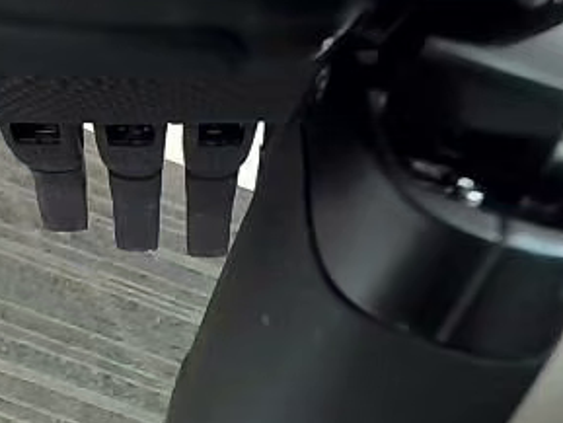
Work out how far pixel (246, 227) is from pixel (480, 338). Give it in metres.
0.029 m.
Work out how far pixel (225, 420) is from pixel (519, 386). Give it in metres.
0.035 m.
Work out how far pixel (211, 84) is from pixel (367, 277). Give it in metres.
0.029 m.
What's the z-distance of pixel (367, 277) from the camera (metres)?
0.060 m.
